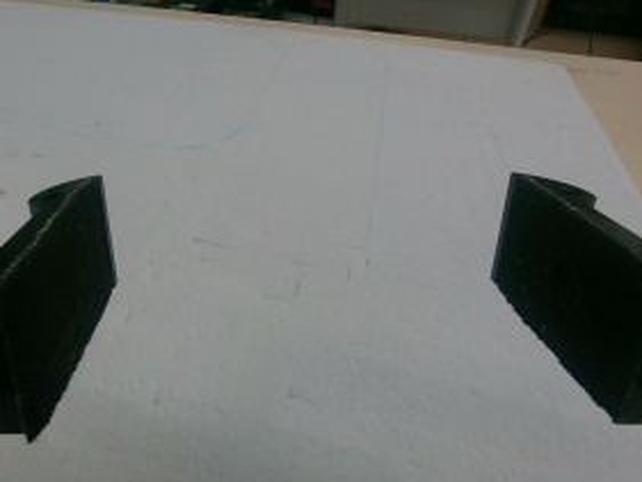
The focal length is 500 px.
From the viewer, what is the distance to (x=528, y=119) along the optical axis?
0.301 m

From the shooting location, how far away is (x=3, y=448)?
120mm

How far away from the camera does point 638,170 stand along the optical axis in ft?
0.903

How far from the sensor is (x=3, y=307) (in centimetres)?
6.2

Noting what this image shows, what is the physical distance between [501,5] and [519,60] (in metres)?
1.470

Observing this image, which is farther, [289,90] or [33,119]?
[289,90]

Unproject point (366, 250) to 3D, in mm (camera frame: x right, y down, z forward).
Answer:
(17, 3, 196)

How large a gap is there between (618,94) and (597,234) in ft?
1.143

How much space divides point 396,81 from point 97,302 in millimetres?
280

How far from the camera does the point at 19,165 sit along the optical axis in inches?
8.53

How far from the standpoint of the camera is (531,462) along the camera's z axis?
0.138 m

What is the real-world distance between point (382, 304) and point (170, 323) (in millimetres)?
72

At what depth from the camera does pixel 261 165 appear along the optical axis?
0.237 meters

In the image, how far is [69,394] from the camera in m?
0.135

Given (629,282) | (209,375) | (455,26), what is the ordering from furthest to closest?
(455,26)
(209,375)
(629,282)

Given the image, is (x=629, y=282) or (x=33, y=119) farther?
(x=33, y=119)

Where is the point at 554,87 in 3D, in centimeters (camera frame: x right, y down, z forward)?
(15.3, -10.1, 34.4)

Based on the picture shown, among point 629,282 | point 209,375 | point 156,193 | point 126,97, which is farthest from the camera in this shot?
point 126,97

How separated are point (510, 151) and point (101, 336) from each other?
8.61 inches

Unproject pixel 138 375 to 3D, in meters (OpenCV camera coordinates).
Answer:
(-0.054, 0.040, 0.142)

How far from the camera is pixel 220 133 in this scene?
256mm

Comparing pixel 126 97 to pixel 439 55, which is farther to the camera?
pixel 439 55
